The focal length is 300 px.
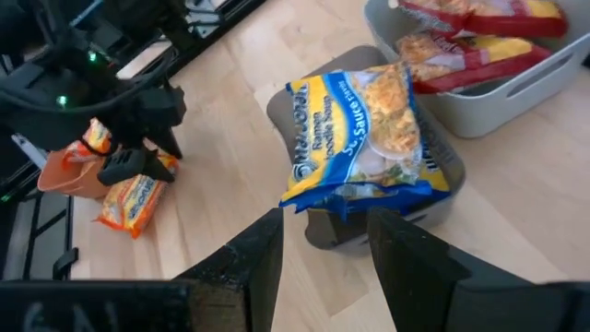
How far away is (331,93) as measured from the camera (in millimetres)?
265

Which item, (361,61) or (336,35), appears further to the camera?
(336,35)

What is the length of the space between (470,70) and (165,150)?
425 mm

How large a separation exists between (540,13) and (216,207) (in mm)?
409

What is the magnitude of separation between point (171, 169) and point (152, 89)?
132 millimetres

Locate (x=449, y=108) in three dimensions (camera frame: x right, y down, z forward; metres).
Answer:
(0.143, -0.055, 0.277)

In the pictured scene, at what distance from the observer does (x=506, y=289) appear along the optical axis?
4.5 centimetres

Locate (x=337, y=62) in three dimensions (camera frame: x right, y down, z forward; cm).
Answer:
(4.6, -11.6, 32.7)

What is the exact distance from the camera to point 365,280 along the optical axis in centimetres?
29.4

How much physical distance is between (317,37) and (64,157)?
0.49 metres

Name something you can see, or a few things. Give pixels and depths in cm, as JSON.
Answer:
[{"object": "darker bin", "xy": [442, 199], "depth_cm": 23.0}]

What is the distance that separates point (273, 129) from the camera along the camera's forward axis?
435 mm

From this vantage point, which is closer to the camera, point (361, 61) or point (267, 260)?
point (267, 260)

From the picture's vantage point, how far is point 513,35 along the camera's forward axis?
0.26 m

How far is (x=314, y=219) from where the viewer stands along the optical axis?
0.27 metres

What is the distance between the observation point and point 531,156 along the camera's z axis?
27.8 cm

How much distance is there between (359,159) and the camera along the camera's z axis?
22.8 centimetres

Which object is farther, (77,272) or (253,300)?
(77,272)
